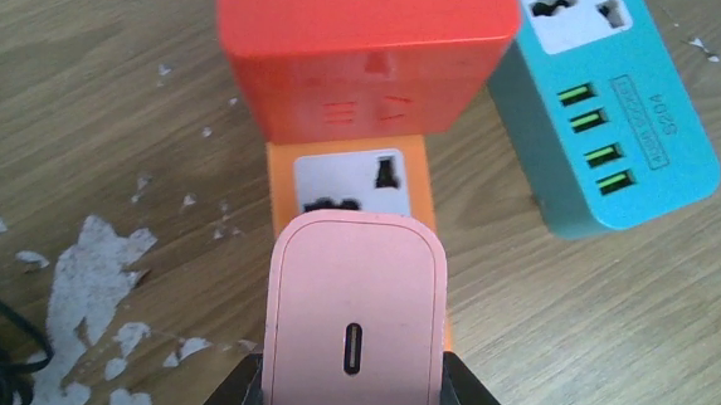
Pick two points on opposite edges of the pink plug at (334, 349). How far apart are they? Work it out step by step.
Actual span ≈ 2.7 cm
Opposite edges: (264, 345), (441, 356)
Apparent span = √((441 − 264)² + (356 − 345)²) = 177 px
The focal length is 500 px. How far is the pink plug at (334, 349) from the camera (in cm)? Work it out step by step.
Distance = focal length × actual span / apparent span = 500 × 2.7 / 177 = 7.6 cm
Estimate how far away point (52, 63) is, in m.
0.18
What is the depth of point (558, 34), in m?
0.16
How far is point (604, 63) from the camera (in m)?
0.16
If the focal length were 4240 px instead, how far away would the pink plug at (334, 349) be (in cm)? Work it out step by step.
Distance = focal length × actual span / apparent span = 4240 × 2.7 / 177 = 64.7 cm
